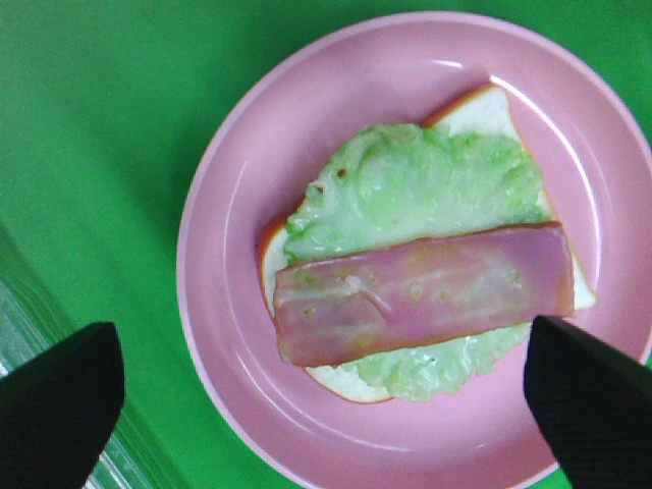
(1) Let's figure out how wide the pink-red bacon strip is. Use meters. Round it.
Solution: 0.04 m
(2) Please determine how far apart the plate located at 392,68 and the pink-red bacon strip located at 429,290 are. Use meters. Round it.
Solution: 0.09 m
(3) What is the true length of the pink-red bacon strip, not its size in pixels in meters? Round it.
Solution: 0.13 m
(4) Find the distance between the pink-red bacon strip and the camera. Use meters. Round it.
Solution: 0.21 m
